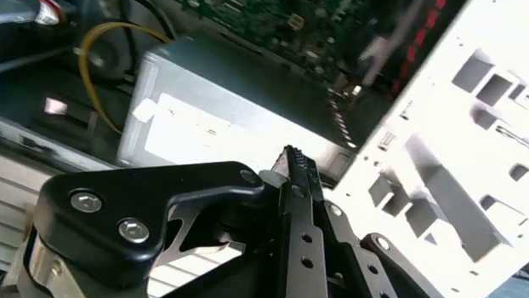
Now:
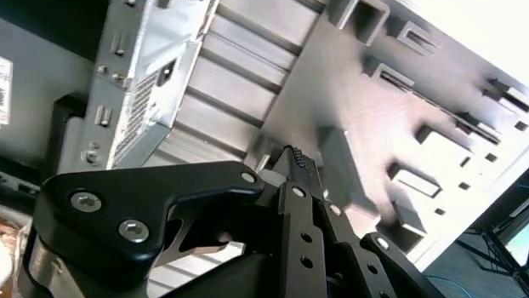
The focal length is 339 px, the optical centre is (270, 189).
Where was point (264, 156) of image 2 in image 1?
[389, 193]
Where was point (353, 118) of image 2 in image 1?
[459, 160]
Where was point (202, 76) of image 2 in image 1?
hidden
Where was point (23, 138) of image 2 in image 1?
hidden
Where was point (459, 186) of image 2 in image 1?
out of view
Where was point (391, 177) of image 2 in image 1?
[486, 208]
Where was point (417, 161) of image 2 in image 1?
[509, 195]
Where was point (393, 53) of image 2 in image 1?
[503, 108]
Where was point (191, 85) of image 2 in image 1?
hidden
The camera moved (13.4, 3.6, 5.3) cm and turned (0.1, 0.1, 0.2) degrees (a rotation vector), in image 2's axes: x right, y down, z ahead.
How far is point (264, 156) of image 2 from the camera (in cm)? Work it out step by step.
In image 1: (389, 193)
Lens distortion: small
Without the rotation = (389, 193) rotated by (-0.1, -0.1, -0.2) degrees = (388, 193)
Parallax in x = 388 - 264 = 124 px
Pixels from centre = 388 - 270 = 118 px
Depth = (focal length * move right - pixels from centre * move ahead) / parallax = (339 * 13.4 - 118 * 5.3) / 124 = (4542.6 - 625.4) / 124 = 3917.2 / 124 = 31.6 cm
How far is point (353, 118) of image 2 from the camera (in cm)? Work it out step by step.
In image 1: (459, 160)
Lens distortion: small
Without the rotation = (459, 160) rotated by (-0.1, -0.1, -0.2) degrees = (458, 160)
Parallax in x = 458 - 353 = 105 px
Pixels from centre = 458 - 270 = 188 px
Depth = (focal length * move right - pixels from centre * move ahead) / parallax = (339 * 13.4 - 188 * 5.3) / 105 = (4542.6 - 996.4) / 105 = 3546.2 / 105 = 33.8 cm
